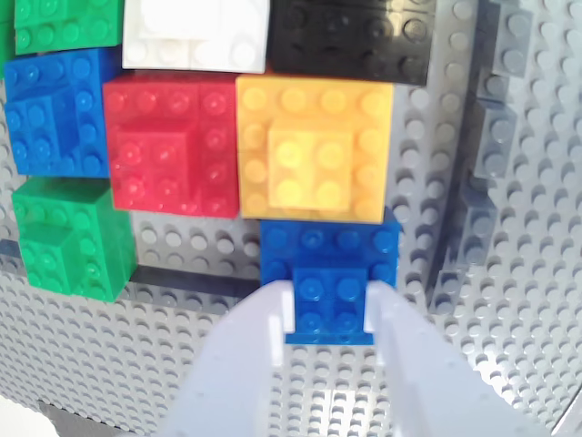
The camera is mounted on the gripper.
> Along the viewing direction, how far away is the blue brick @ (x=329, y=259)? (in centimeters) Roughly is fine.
Somewhere near 12 cm.
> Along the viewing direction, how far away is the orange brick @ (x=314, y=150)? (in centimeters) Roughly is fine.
Somewhere near 10 cm.
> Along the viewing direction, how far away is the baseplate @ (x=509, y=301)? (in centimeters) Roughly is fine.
Somewhere near 15 cm.
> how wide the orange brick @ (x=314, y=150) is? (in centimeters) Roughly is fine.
3 cm wide.
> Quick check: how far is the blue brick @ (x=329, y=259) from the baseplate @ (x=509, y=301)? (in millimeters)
~69 mm
